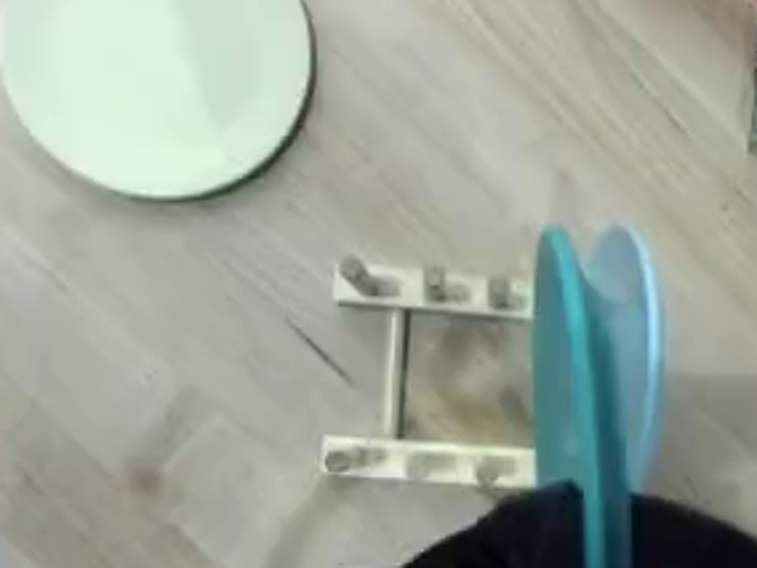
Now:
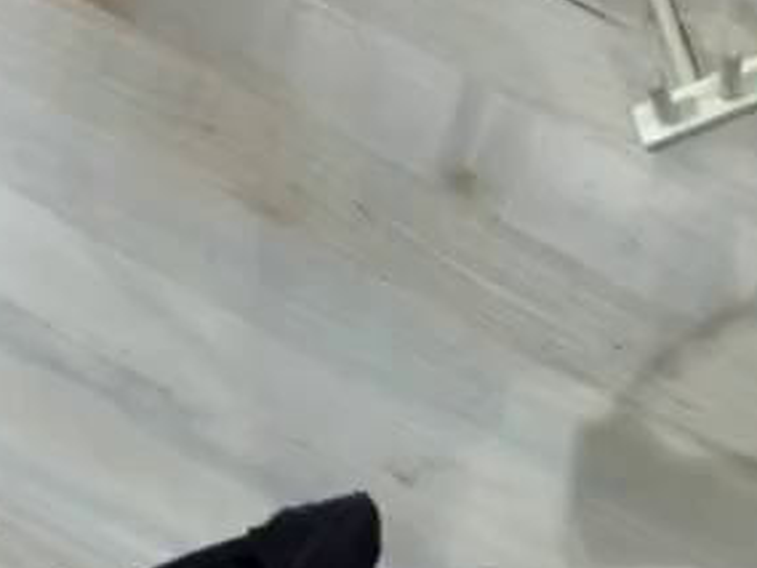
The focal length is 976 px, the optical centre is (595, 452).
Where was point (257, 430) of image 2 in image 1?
out of view
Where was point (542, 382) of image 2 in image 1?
out of view
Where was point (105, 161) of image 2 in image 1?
out of view
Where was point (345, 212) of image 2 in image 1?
[6, 477]
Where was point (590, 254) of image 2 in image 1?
out of view
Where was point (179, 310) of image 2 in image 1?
out of view
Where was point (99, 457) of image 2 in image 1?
out of view
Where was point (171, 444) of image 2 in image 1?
out of view
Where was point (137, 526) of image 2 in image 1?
out of view
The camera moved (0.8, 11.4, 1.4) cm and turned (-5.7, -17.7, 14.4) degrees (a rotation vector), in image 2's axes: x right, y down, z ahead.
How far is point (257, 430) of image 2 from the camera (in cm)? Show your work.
Same point in image 1: out of view, so can't triangulate
Depth ≈ 44.0 cm
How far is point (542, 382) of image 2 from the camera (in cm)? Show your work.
Same point in image 1: out of view, so can't triangulate
Depth ≈ 41.6 cm
